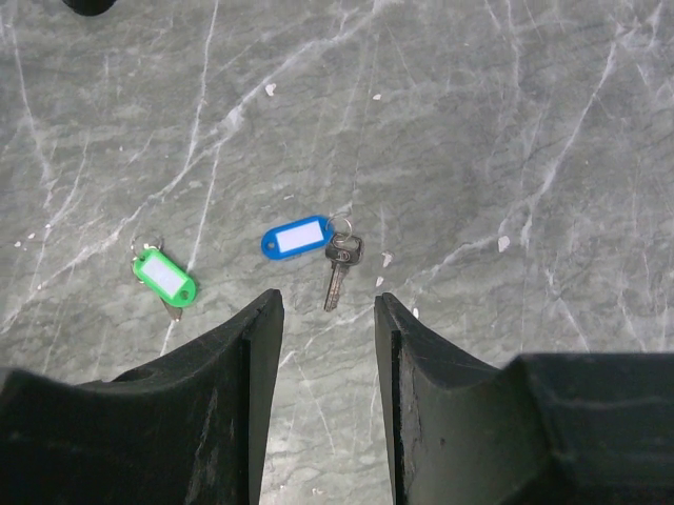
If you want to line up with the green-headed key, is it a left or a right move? Left.
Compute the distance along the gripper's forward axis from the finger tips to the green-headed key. Approx. 0.078 m.
